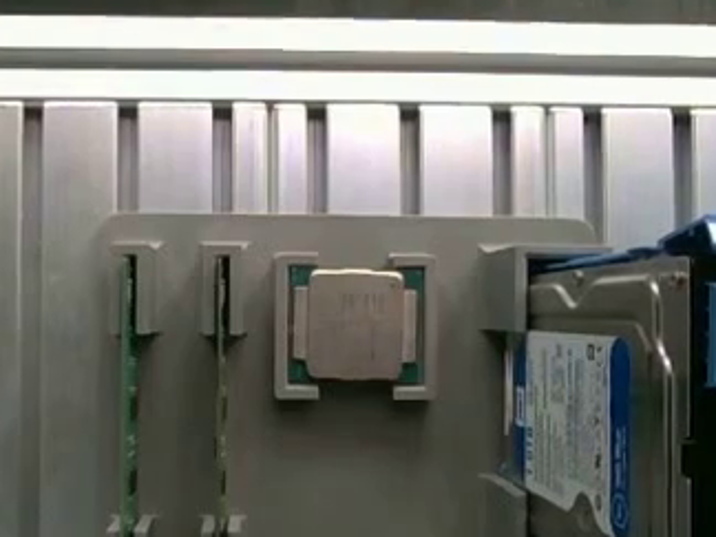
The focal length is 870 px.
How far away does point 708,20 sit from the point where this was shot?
132.9 centimeters
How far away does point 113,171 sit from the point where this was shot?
35.9 centimeters
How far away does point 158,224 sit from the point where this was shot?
35.5 centimeters
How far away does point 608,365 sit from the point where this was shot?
26.5 centimeters
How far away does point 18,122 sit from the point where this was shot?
35.6 centimeters
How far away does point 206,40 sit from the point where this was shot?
36.8 centimeters
